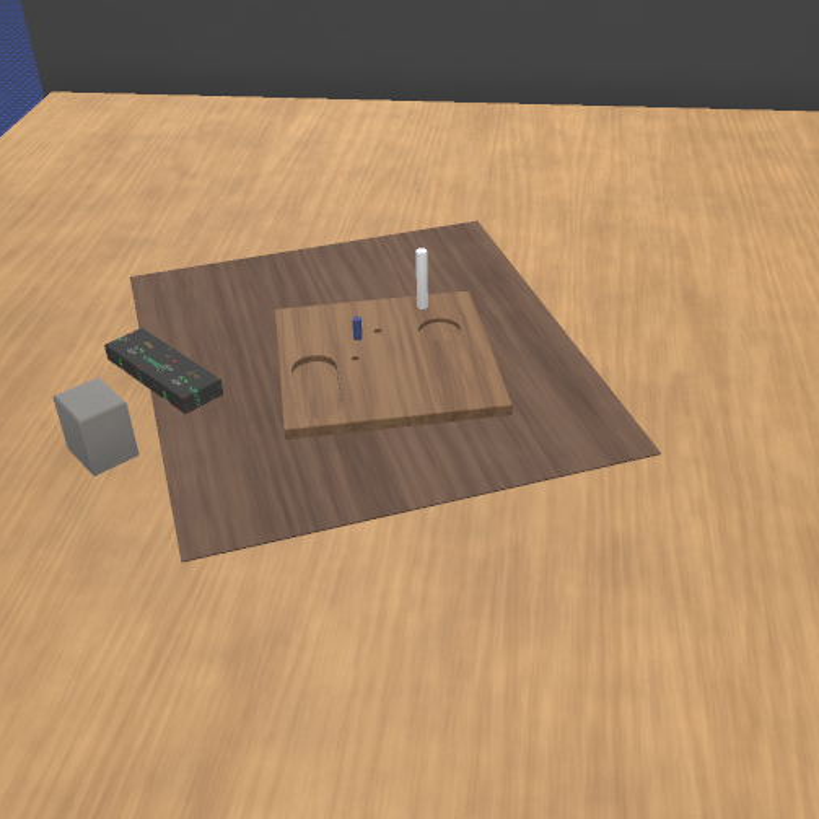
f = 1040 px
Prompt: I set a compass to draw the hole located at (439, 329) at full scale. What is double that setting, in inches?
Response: ~1.2 inches

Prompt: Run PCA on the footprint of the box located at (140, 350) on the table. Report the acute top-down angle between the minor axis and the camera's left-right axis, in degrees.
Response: ~43 degrees

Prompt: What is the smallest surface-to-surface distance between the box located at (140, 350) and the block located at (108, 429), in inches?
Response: ~1.6 inches

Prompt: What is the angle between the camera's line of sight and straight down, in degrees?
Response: ~53 degrees

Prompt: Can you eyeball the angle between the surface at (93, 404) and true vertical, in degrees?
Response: ~89 degrees

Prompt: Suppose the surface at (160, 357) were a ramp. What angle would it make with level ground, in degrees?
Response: ~0 degrees

